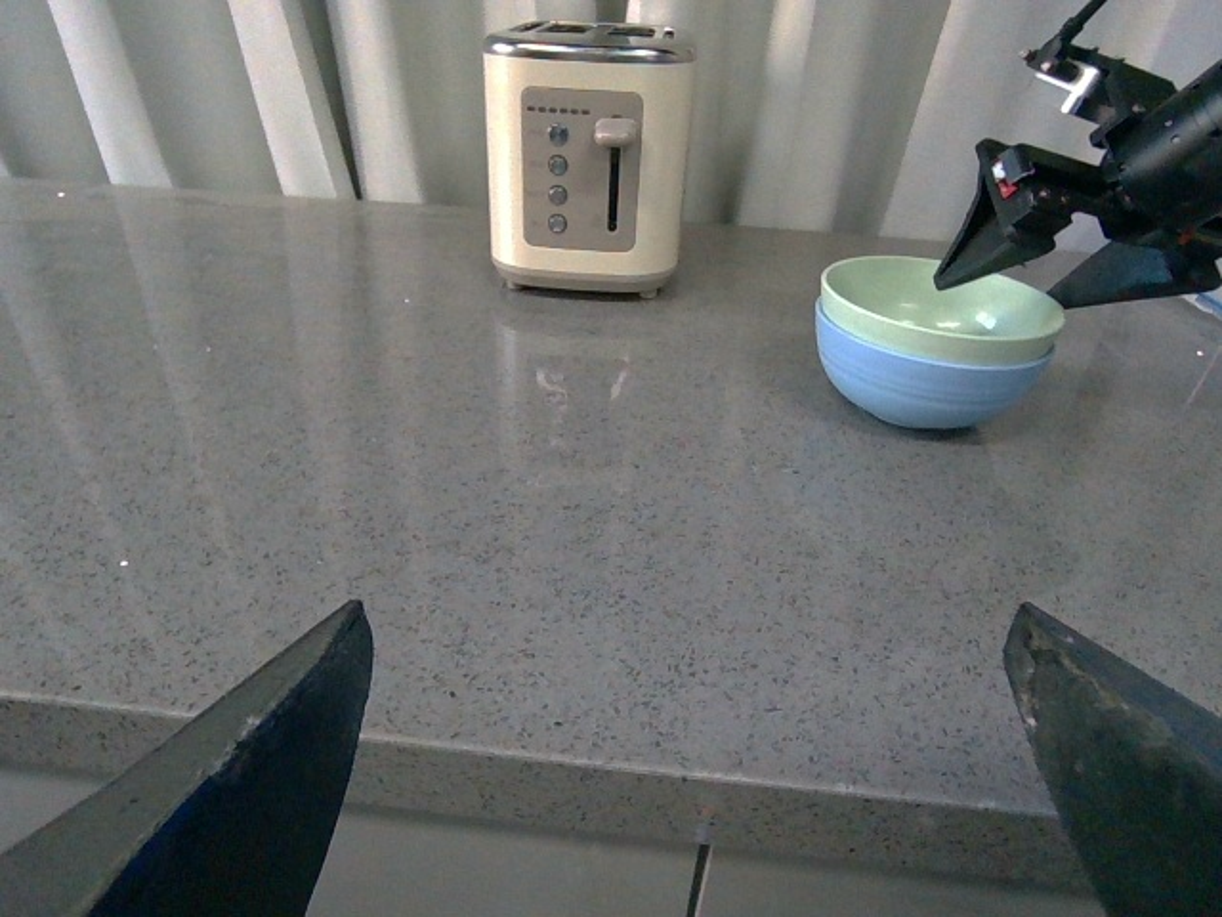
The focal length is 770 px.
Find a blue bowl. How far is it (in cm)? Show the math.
Pixel: (928, 381)
Edge pixels: (820, 355), (1020, 398)
Size in the image = sqrt((1020 - 820)**2 + (398 - 355)**2) = 205 px
Physical size ~ 11.0 cm
Depth = focal length * physical size / size in the image = 770 * 11.0 / 205 = 41.3 cm
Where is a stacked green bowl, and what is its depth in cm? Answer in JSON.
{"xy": [942, 304], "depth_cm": 49.9}
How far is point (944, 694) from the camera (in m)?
0.282
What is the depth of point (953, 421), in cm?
42.5
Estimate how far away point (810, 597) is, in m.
0.324
